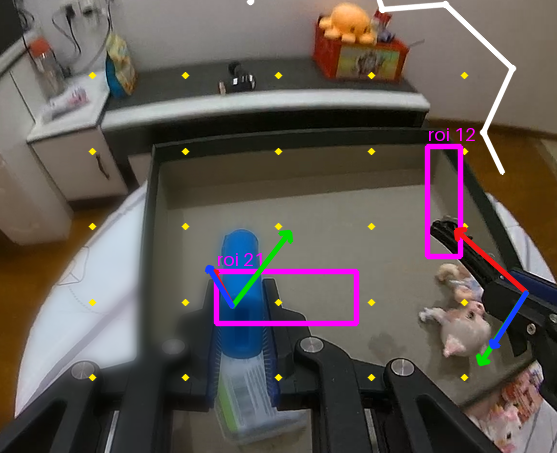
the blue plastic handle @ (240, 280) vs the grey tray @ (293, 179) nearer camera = the blue plastic handle
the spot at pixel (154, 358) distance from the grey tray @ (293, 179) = 8.5 inches
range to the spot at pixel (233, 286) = 3.9 inches
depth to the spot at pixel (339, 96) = 36.2 inches
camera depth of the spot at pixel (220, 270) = 8.7 inches
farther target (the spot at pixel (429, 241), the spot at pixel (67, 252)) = the spot at pixel (67, 252)
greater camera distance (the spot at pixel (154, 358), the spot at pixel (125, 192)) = the spot at pixel (125, 192)
